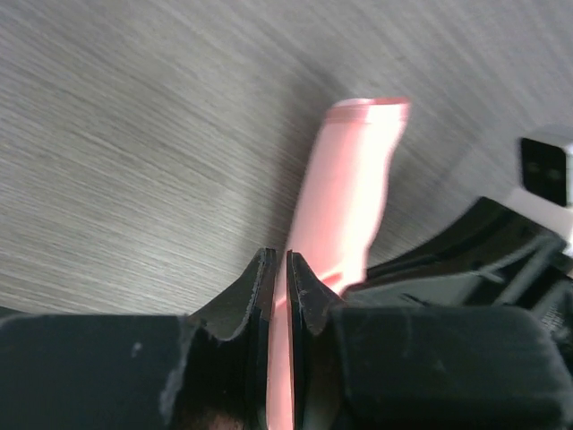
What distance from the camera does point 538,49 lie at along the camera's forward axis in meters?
0.297

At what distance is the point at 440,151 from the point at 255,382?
0.279m

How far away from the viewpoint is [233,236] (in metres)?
0.251

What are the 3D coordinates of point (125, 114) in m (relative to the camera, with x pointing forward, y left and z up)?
(0.201, 0.093, 0.059)

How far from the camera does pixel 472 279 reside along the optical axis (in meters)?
0.208

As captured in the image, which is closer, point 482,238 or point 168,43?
point 168,43

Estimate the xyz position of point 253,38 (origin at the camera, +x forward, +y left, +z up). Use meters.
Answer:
(0.213, 0.020, 0.109)

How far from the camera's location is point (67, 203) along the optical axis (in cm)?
20.5

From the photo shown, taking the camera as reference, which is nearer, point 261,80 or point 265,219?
point 261,80

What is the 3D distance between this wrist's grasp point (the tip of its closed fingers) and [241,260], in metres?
0.115

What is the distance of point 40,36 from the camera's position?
0.575ft

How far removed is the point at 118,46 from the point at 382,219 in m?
0.224

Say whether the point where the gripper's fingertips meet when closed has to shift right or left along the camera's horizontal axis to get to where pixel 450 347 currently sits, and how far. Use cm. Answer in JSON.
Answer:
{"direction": "right", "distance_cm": 1.8}

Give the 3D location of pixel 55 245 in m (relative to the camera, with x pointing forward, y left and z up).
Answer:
(0.210, 0.140, -0.017)

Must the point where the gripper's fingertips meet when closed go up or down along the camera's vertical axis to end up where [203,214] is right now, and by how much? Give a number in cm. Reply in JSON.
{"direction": "up", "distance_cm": 2.0}

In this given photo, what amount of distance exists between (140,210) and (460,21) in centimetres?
26.8

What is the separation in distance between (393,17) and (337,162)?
14.0 cm

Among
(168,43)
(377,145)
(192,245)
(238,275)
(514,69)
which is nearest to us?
(377,145)

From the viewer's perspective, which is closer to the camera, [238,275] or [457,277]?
[457,277]

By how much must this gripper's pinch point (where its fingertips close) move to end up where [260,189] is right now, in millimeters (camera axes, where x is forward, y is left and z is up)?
(97, 16, 37)

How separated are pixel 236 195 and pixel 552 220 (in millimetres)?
219

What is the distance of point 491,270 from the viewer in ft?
0.667

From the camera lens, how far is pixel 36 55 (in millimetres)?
177

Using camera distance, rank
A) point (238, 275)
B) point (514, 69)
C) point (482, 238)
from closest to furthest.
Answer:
1. point (482, 238)
2. point (238, 275)
3. point (514, 69)

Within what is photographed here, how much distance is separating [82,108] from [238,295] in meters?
0.161

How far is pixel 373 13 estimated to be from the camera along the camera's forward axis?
0.235 meters

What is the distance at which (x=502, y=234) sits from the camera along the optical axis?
212mm
